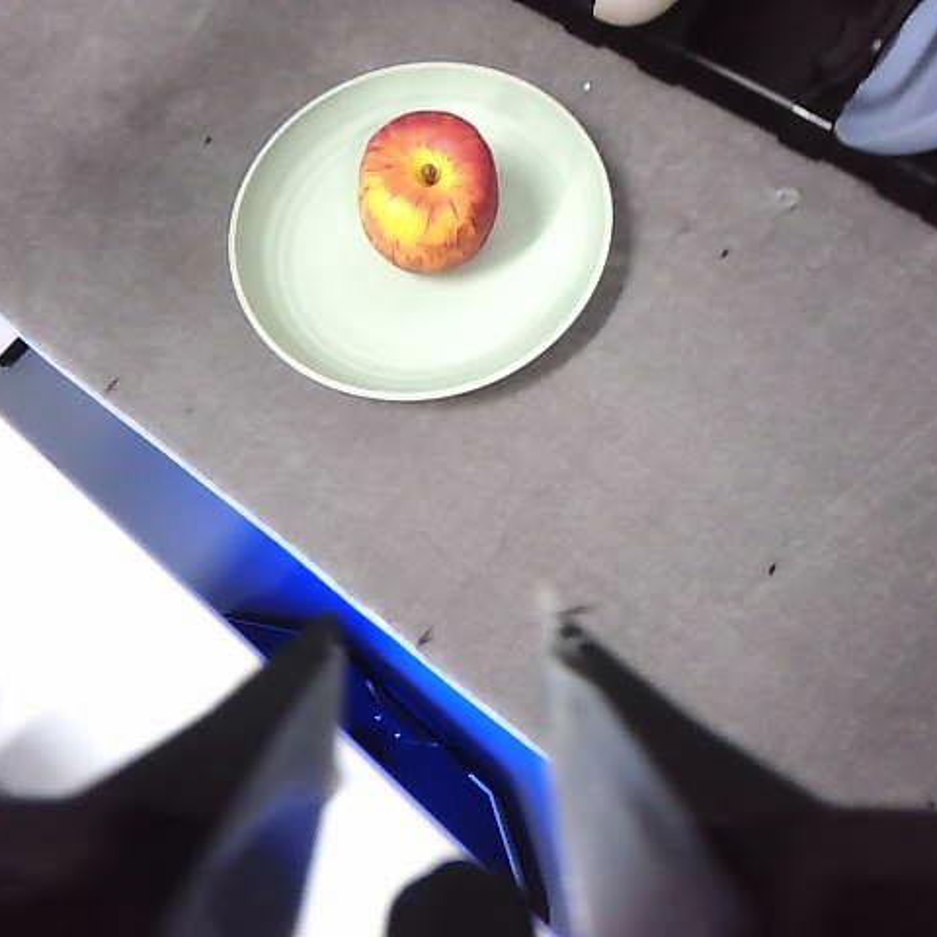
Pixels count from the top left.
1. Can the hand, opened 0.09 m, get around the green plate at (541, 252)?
No
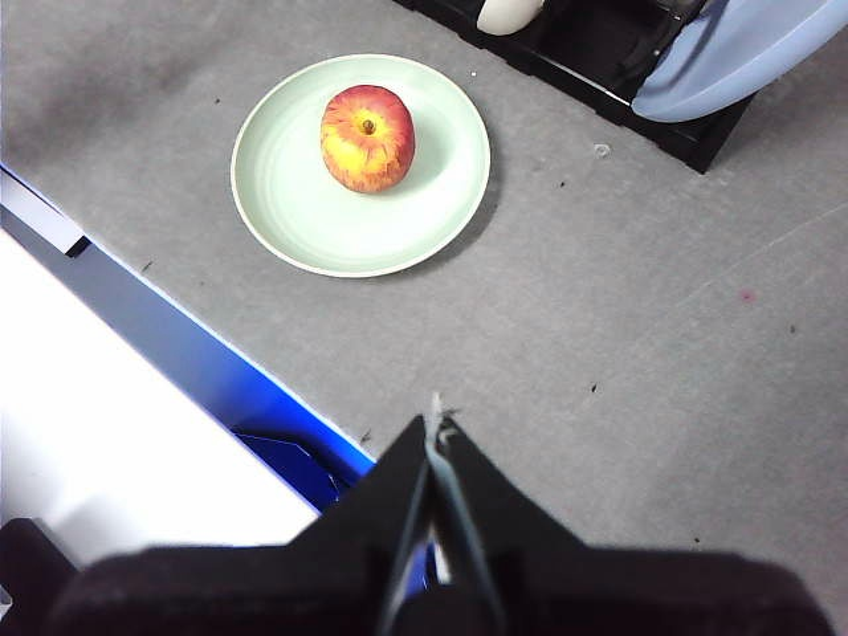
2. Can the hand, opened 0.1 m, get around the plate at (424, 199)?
No
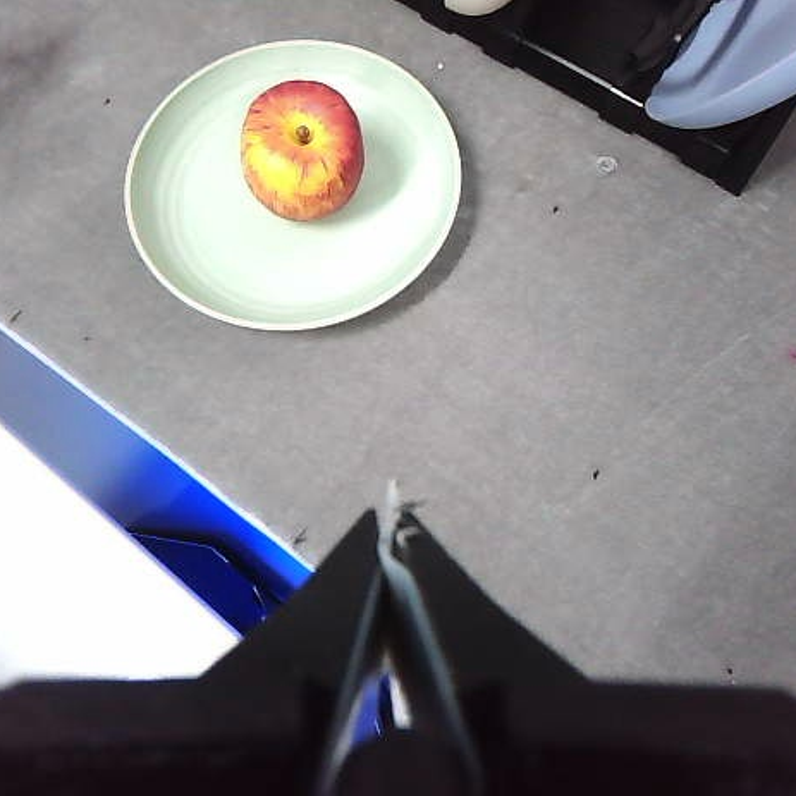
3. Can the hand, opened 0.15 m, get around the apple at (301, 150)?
Yes
